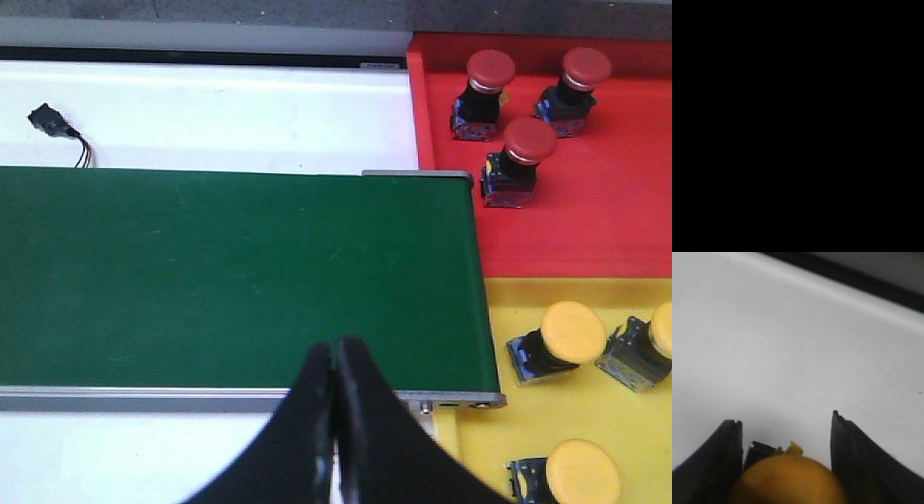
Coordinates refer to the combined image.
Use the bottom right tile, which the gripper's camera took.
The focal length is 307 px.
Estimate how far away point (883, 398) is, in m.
0.229
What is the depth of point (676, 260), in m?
0.237
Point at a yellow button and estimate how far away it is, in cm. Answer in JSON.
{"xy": [788, 493], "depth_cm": 9.3}
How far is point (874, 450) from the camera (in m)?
0.096
